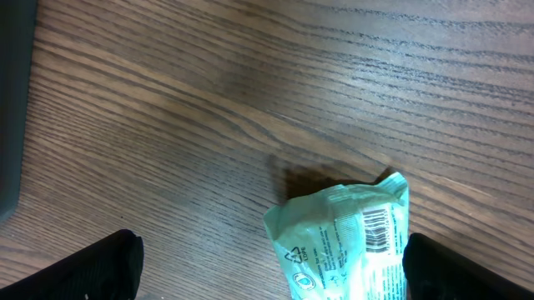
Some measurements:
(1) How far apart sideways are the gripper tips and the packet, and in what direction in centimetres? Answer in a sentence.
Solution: I'd say 4.0cm to the right.
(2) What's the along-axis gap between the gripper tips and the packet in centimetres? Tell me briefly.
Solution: The packet: 4.6cm.
